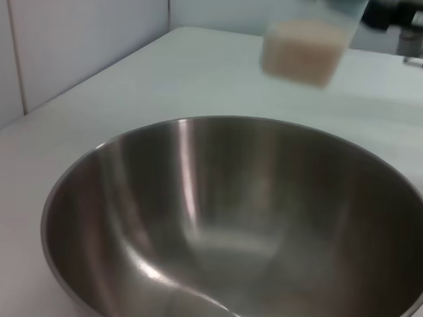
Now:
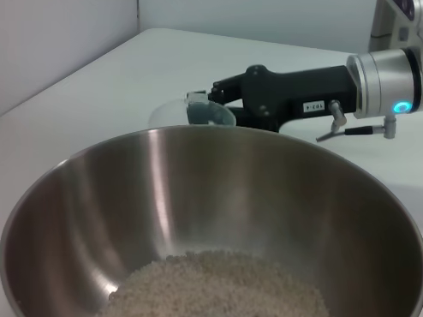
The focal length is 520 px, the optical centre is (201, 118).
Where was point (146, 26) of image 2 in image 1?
[177, 24]
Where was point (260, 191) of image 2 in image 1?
[283, 181]
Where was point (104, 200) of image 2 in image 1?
[136, 183]
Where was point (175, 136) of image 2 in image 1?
[202, 126]
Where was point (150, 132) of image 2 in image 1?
[179, 121]
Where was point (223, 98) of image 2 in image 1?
moved
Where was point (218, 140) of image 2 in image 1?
[244, 131]
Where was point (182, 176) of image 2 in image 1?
[209, 165]
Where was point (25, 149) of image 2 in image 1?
[62, 138]
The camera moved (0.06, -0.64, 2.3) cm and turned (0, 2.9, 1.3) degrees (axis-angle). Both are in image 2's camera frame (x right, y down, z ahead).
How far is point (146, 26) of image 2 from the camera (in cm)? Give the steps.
In image 1: (177, 24)
Lens distortion: small
With the camera's turn undone = (177, 24) rotated by (0, -2.9, -1.3) degrees = (148, 25)
Disparity in x = 148 - 146 = 2 px, too small to triangulate
Depth by eye ~ 89.5 cm
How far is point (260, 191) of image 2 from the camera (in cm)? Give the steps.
In image 1: (283, 181)
Lens distortion: small
With the camera's turn undone = (283, 181) rotated by (0, -2.9, -1.3) degrees = (258, 179)
Disparity in y = 179 - 191 = -12 px
Pixels from centre = 179 - 118 = 61 px
Depth = (focal length * move down - pixels from centre * move ahead) / disparity = (520 * (-0.64) - 61 * 2.3) / (-12) = (-332.8 - 140.3) / (-12) = -473.1 / (-12) = 39.4 cm
